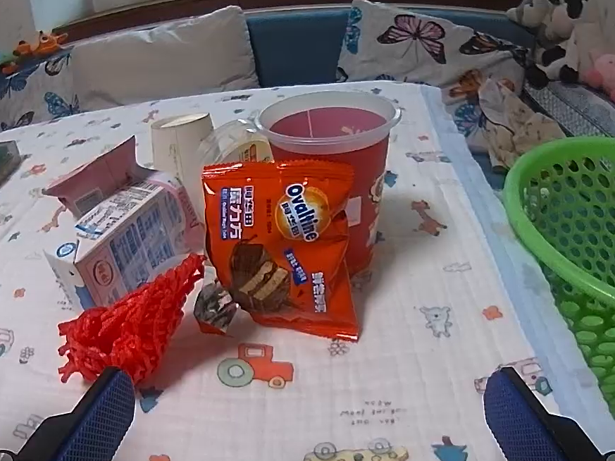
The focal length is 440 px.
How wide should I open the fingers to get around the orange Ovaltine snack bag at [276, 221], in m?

Close to 0.078 m.

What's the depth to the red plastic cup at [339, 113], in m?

About 0.298 m from the camera.

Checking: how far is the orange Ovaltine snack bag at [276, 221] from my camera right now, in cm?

Approximately 23.1 cm.

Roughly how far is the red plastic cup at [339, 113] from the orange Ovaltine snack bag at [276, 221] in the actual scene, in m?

About 0.113 m.

